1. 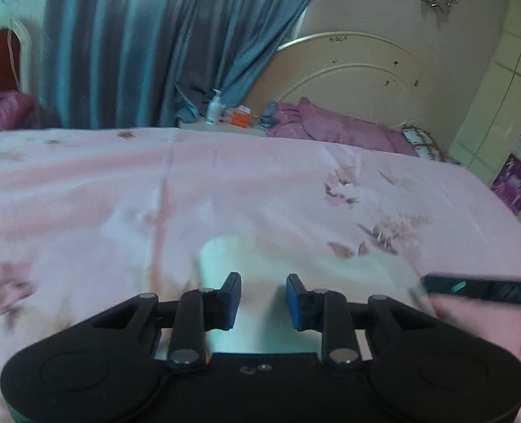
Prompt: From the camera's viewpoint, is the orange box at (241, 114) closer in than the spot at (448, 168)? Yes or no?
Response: no

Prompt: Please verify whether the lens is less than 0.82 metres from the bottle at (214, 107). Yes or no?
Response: no

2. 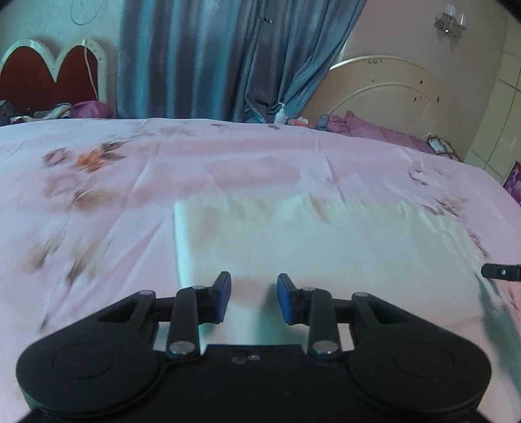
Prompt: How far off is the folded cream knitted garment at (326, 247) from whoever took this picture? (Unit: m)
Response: 0.217 metres

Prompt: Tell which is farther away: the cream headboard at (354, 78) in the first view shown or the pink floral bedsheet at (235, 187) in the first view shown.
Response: the cream headboard

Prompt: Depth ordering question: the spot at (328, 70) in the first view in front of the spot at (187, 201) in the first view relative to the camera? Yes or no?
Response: no

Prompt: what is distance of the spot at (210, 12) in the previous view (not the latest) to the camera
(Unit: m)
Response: 1.029 metres

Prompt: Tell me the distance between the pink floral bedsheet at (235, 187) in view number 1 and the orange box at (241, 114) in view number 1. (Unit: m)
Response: 1.116 metres

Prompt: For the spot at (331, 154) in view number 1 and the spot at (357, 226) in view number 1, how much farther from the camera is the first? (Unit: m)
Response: 0.108 metres

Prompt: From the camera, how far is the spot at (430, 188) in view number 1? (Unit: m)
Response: 0.477 metres

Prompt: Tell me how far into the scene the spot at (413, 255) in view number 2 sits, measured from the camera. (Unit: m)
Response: 0.228 metres

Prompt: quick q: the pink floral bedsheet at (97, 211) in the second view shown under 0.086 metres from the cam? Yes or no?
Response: no

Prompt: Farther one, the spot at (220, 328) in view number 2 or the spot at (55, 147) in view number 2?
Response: the spot at (55, 147) in view number 2

